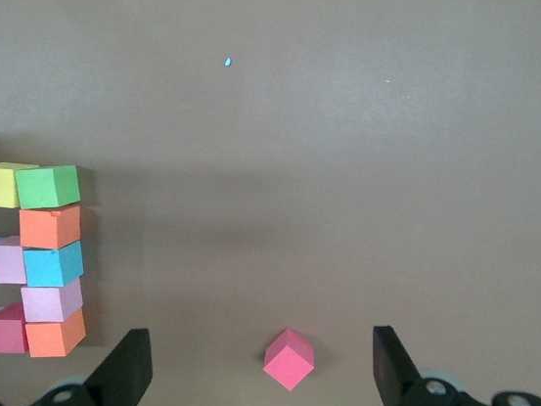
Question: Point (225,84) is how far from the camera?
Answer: Maybe 593 mm.

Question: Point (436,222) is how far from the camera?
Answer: Maybe 608 mm.

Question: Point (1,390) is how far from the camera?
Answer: Maybe 739 mm.

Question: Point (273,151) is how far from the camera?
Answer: Maybe 608 mm.

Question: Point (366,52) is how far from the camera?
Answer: Maybe 565 mm.

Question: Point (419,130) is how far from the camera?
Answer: Maybe 582 mm.

